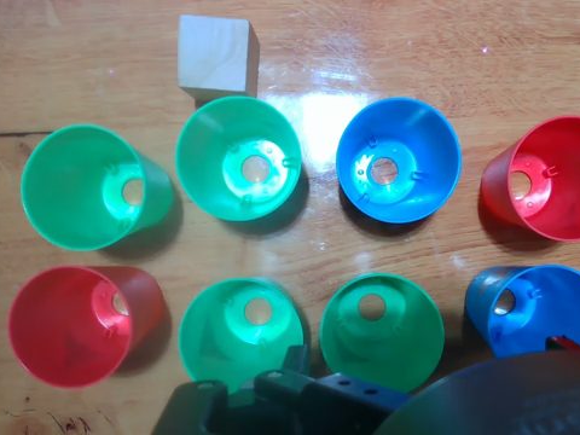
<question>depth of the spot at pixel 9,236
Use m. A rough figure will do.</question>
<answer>Estimated at 0.45 m.</answer>
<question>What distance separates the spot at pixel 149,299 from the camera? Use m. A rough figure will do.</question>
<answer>0.40 m.</answer>
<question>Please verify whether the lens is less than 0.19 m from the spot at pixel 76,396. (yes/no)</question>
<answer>No</answer>
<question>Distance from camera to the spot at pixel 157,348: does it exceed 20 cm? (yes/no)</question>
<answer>Yes</answer>
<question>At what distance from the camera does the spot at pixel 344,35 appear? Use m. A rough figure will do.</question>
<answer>It's about 0.42 m away.</answer>
